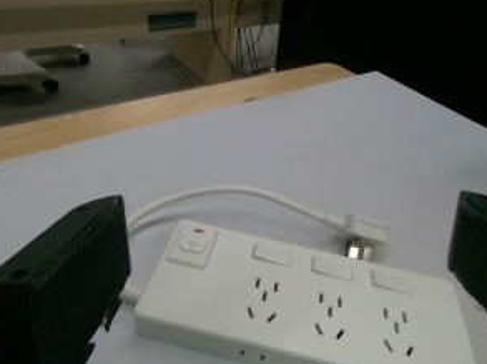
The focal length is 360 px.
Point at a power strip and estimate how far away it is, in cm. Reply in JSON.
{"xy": [313, 314], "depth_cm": 23.3}
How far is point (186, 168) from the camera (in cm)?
36.8
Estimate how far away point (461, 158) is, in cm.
45.3
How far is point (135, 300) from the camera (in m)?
0.244
